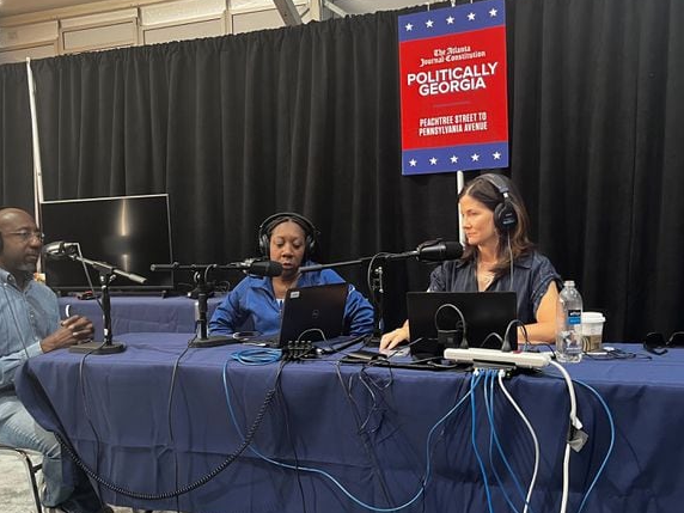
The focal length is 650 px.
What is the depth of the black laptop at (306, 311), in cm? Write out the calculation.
Opposite edges: (281, 315), (345, 315)
Physical size parallel to the image plane ~ 20.7 cm
Apparent size = 345 - 281 = 64 px
Distance = focal length * physical size / apparent size = 650 * 20.7 / 64 = 210.2 cm
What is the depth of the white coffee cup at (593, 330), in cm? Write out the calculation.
Opposite edges: (593, 311), (592, 353)
Physical size parallel to the image plane ~ 11.6 cm
Apparent size = sqrt((593 - 592)**2 + (353 - 311)**2) = 42 px
Distance = focal length * physical size / apparent size = 650 * 11.6 / 42 = 179.5 cm
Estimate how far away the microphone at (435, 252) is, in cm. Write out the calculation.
Opposite edges: (413, 251), (464, 251)
Physical size parallel to the image plane ~ 14.3 cm
Apparent size = 464 - 413 = 51 px
Distance = focal length * physical size / apparent size = 650 * 14.3 / 51 = 182.3 cm
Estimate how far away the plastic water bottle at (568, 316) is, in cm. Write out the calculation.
Opposite edges: (569, 280), (568, 362)
Physical size parallel to the image plane ~ 23.3 cm
Apparent size = sqrt((569 - 568)**2 + (362 - 280)**2) = 82 px
Distance = focal length * physical size / apparent size = 650 * 23.3 / 82 = 184.7 cm
